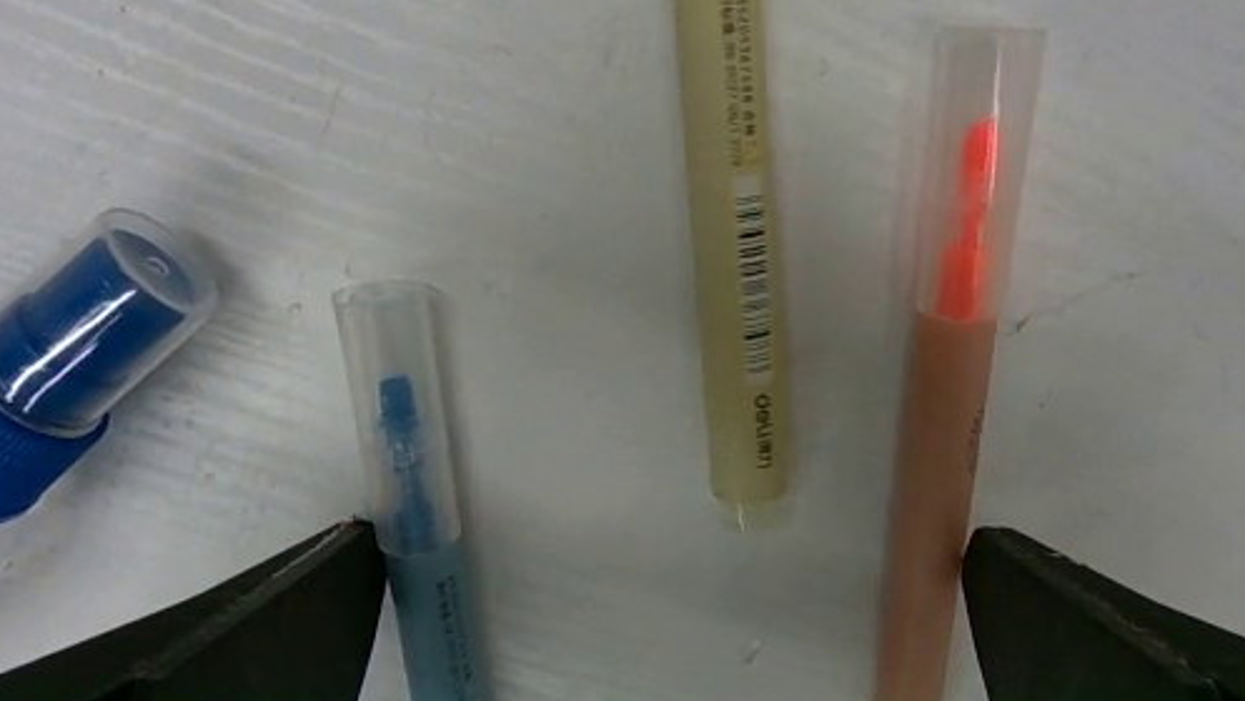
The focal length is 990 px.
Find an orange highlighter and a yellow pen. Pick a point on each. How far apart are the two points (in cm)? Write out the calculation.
Orange highlighter: pixel (985, 68), depth: about 13.4 cm
Yellow pen: pixel (722, 138), depth: about 13.1 cm
Offset in the image plane: about 3.7 cm
Depth offset = 13.4 - 13.1 = 0.3 cm
Straight-line distance = sqrt(offset in the image plane^2 + depth offset^2) = sqrt(3.7^2 + 0.3^2) = 3.7 cm
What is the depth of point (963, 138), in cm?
13.7
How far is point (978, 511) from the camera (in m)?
0.159
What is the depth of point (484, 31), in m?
0.127
